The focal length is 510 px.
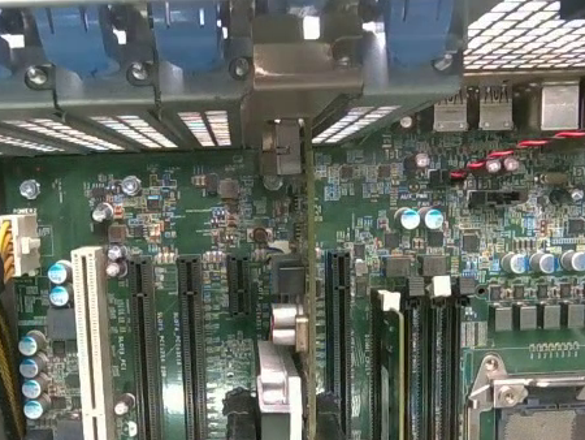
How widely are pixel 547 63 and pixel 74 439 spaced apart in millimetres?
230

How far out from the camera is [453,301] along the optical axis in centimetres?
21.3

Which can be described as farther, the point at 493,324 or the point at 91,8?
the point at 493,324

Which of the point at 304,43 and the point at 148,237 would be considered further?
the point at 148,237

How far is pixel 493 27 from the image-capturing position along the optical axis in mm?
132

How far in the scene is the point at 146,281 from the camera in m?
0.206

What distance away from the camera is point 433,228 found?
0.216 meters

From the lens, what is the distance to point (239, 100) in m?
0.110

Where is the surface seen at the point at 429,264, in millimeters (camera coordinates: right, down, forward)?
(56, 19, 216)

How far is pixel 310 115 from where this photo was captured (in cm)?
13.0

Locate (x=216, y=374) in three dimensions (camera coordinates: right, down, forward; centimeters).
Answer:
(-3.3, 6.6, 21.5)

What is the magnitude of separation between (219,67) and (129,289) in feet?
0.432

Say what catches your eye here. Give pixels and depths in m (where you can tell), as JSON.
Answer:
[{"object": "motherboard", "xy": [213, 223], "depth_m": 0.212}, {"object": "gpu", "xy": [280, 367]}]

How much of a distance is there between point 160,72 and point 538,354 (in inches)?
8.04

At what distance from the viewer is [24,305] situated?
205 millimetres

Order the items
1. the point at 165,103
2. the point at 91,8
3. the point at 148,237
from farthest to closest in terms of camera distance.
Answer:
the point at 148,237 → the point at 165,103 → the point at 91,8

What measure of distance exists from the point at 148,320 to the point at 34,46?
135mm

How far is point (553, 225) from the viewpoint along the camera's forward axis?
8.91 inches
